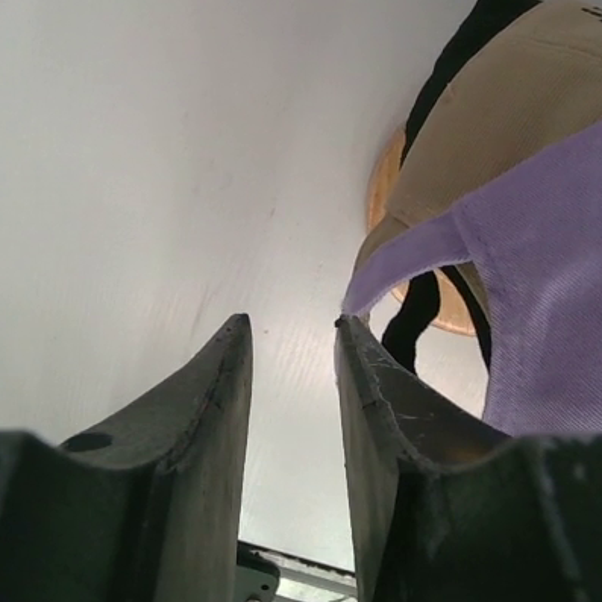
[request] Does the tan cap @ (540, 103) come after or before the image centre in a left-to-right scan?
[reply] after
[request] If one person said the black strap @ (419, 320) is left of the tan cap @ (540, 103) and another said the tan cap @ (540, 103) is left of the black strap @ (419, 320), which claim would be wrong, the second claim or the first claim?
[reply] the second claim
